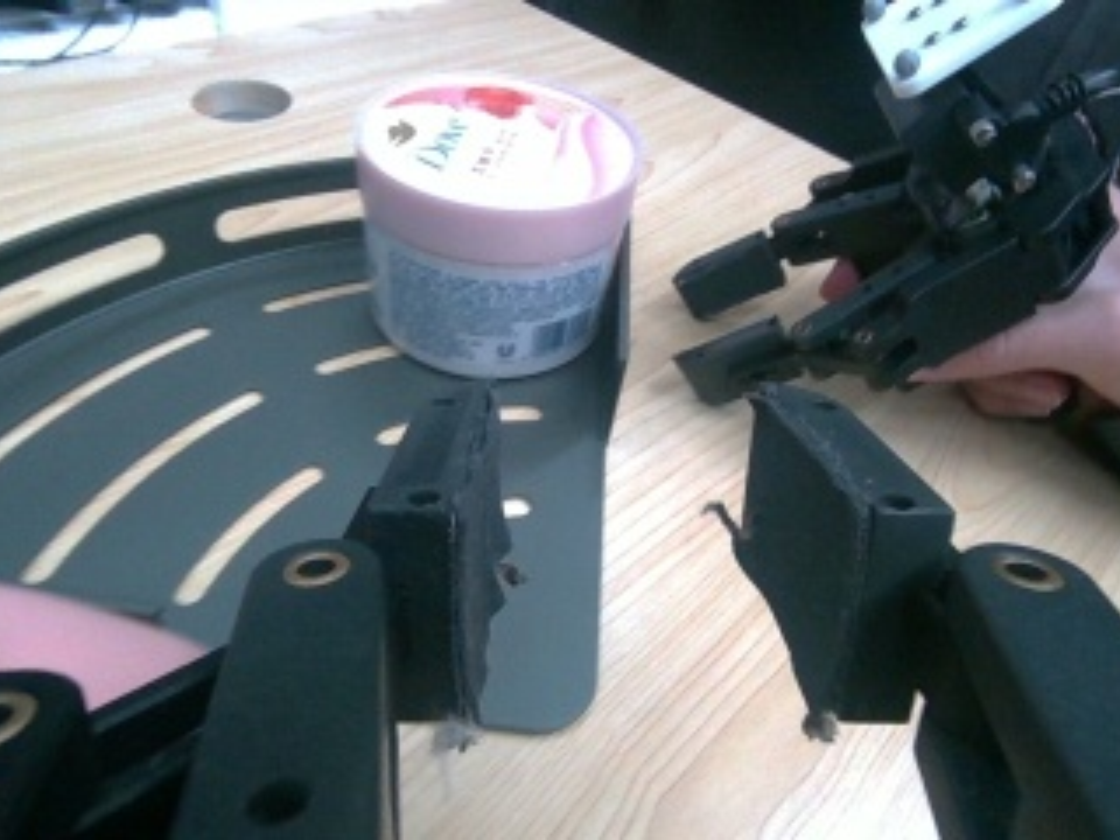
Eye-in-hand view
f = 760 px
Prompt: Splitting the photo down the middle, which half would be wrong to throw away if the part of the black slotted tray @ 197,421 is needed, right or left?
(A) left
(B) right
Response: (A) left

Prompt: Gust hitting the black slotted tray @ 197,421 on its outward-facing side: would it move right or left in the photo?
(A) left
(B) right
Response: (B) right

